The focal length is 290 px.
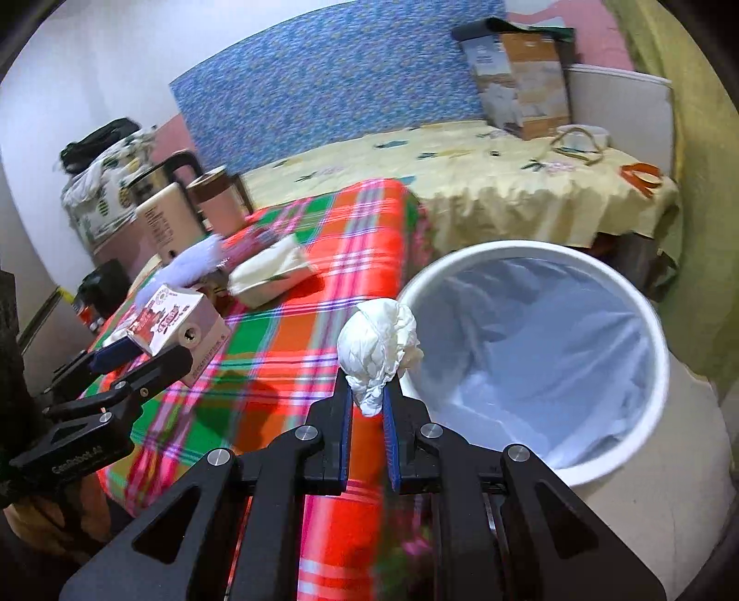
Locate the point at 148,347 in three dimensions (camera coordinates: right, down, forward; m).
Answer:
(-0.125, 0.024, 0.133)

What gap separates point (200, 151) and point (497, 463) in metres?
1.889

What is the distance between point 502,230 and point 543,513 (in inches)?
26.06

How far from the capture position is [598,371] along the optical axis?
20.1 cm

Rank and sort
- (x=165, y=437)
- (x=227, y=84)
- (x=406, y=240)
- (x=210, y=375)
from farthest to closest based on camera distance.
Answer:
(x=227, y=84) > (x=406, y=240) > (x=210, y=375) > (x=165, y=437)

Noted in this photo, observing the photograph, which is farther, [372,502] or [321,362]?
[321,362]

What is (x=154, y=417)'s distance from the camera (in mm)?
213

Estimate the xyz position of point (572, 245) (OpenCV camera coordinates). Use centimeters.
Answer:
(54.9, -16.0, 57.8)

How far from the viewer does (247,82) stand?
1081 millimetres

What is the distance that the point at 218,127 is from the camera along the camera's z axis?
1.242 metres

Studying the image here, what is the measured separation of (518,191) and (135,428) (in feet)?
2.573

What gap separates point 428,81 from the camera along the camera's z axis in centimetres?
108.0

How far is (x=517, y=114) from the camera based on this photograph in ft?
2.791

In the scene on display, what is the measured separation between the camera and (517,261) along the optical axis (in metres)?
0.267

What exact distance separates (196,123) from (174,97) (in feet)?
0.861

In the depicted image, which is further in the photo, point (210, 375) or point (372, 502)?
point (210, 375)

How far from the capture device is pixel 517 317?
0.967 feet

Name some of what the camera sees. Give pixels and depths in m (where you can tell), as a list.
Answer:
- tissue wad [379,341]: 0.119 m
- bin [646,324]
